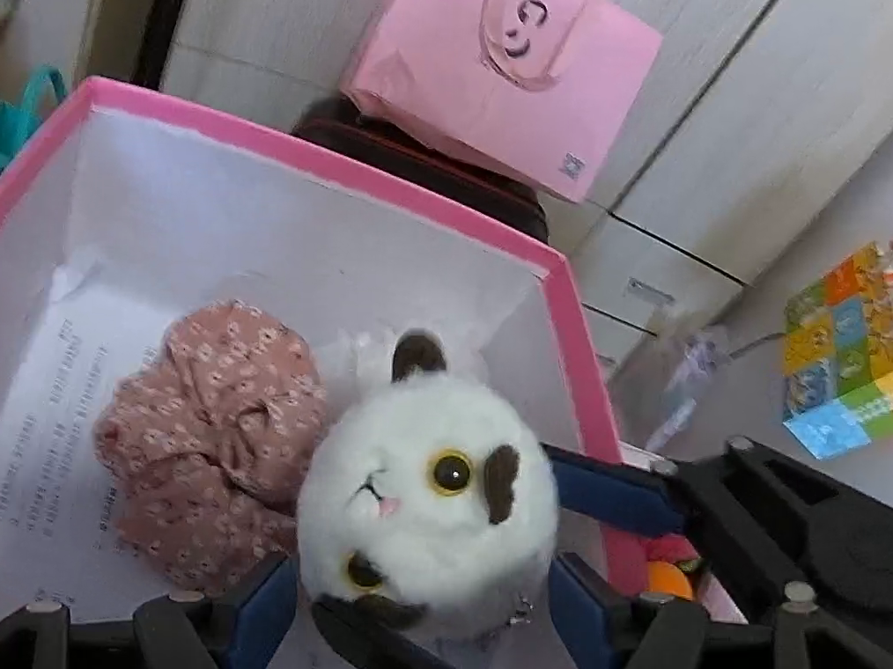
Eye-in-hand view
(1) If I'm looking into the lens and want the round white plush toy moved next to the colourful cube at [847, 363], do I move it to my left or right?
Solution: left
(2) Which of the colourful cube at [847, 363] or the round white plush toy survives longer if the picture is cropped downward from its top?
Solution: the round white plush toy
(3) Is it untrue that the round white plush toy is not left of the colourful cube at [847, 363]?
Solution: yes
